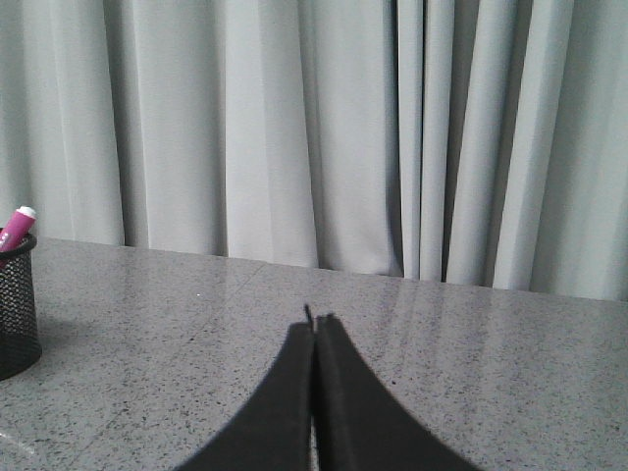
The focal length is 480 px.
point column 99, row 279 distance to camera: 566 millimeters
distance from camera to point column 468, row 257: 616 millimeters
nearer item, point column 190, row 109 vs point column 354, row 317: Point column 354, row 317
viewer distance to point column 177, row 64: 643 millimeters
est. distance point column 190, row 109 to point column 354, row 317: 367 millimeters
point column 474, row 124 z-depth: 578 millimeters
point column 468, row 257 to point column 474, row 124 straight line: 167 millimeters
